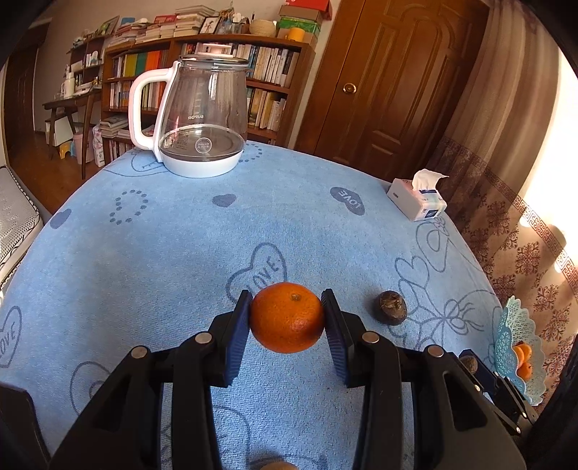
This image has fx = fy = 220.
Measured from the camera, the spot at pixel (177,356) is 6.4 centimetres away.
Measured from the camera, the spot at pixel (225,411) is 12.2 centimetres away.
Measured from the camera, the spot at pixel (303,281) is 23.3 centimetres away.
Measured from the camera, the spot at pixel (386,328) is 21.1 centimetres away.
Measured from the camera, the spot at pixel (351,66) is 93.7 centimetres away.
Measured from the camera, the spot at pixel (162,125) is 27.1 centimetres away.
